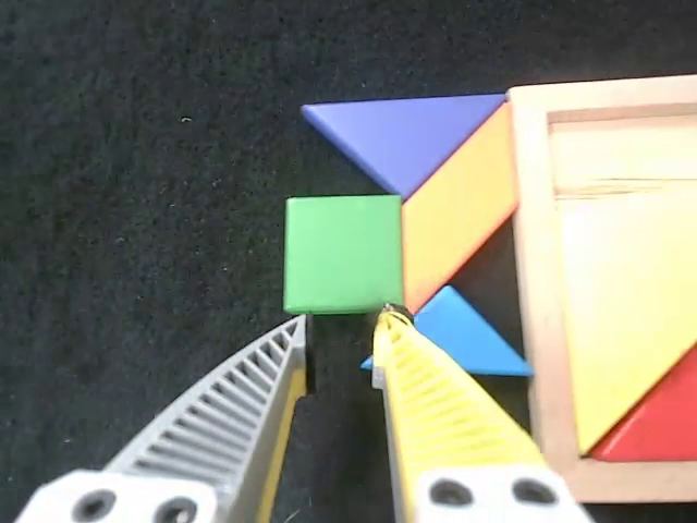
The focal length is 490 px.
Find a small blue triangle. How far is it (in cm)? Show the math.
Pixel: (462, 332)
Edge pixels: (429, 302), (501, 375)
Size in pixels = sqrt((501 - 429)^2 + (375 - 302)^2) = 103 px
True size: about 2.8 cm
Distance = focal length * true size / size in pixels = 490 * 2.8 / 103 = 13.3 cm
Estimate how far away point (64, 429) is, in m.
0.15
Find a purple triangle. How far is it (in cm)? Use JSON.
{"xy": [404, 136], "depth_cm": 15.5}
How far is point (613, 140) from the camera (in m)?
0.15
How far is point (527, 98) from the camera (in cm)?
15.5
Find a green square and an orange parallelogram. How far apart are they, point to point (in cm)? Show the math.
Green square: pixel (341, 253), depth: about 14.6 cm
Orange parallelogram: pixel (457, 214), depth: about 14.9 cm
Gap in the image plane: about 3.7 cm
Depth gap = 14.9 - 14.6 = 0.3 cm
Straight-line distance = sqrt(gap in the image plane^2 + depth gap^2) = sqrt(3.7^2 + 0.3^2) = 3.7 cm
